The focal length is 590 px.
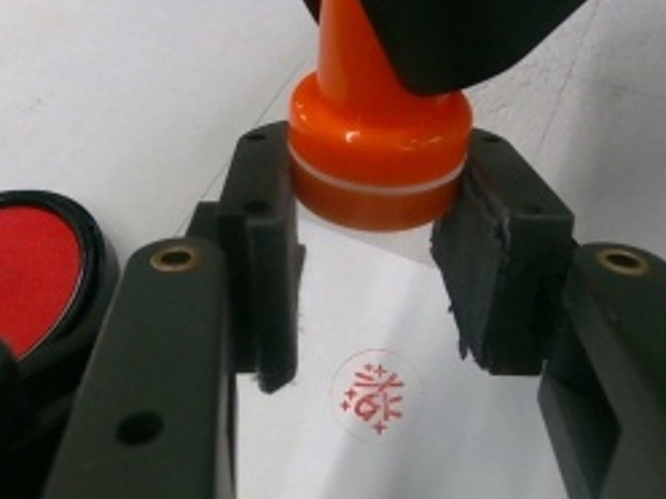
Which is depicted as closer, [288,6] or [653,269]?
[653,269]

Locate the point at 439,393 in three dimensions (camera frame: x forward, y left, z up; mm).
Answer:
(148, -27, -36)

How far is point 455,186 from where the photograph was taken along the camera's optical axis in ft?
0.309

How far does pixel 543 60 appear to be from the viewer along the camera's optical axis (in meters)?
0.208

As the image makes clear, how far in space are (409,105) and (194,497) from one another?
61 mm

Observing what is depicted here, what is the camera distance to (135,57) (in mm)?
230

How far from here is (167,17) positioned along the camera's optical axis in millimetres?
243

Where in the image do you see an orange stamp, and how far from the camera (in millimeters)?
(377, 140), 84 millimeters

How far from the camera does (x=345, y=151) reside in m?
0.085

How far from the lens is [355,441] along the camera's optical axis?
0.472 feet

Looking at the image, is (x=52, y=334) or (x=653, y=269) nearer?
(x=653, y=269)

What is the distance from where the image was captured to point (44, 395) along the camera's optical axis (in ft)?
0.225

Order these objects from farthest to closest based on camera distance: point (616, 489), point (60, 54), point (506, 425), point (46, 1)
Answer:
point (46, 1), point (60, 54), point (506, 425), point (616, 489)

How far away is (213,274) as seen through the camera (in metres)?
0.072

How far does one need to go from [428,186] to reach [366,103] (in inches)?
0.61

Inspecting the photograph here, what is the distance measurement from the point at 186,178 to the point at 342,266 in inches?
2.51

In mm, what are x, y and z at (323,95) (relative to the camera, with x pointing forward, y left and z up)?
(86, 1, 23)

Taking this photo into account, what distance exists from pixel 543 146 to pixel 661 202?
38 millimetres
